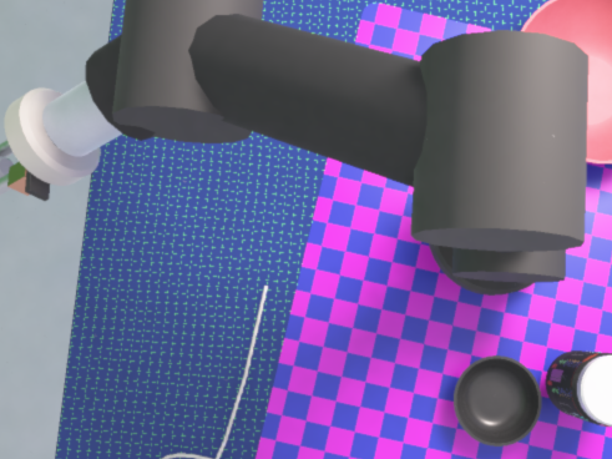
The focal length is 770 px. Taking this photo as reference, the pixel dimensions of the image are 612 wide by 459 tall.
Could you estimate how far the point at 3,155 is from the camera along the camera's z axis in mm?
713

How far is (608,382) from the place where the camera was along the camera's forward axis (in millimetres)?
657

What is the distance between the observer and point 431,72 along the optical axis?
44.8 centimetres

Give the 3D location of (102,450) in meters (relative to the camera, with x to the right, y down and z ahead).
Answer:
(-0.198, 0.217, 0.786)

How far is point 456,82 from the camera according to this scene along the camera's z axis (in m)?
0.430

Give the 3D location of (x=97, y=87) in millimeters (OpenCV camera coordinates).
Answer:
(-156, -107, 599)

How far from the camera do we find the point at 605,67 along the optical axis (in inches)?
31.88

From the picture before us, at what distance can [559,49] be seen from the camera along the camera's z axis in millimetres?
424

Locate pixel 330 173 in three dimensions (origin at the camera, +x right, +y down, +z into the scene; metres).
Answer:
(0.027, -0.058, 0.812)

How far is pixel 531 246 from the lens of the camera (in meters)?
0.469

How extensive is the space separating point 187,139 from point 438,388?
14.03 inches

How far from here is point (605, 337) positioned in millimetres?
776

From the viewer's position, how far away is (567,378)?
0.693 metres
